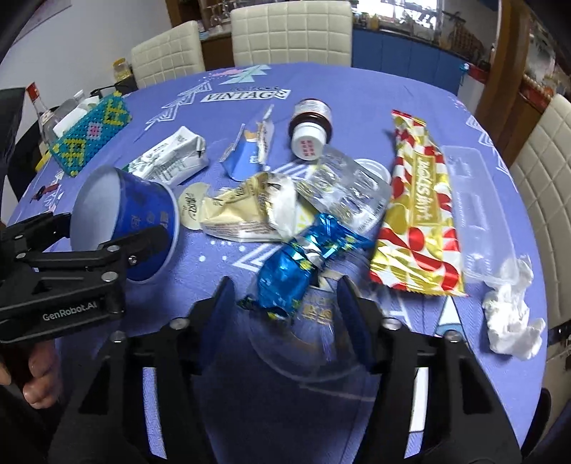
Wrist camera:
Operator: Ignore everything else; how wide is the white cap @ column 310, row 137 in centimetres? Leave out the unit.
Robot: 2.9
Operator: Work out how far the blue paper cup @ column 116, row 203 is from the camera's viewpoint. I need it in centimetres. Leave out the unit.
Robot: 9.9
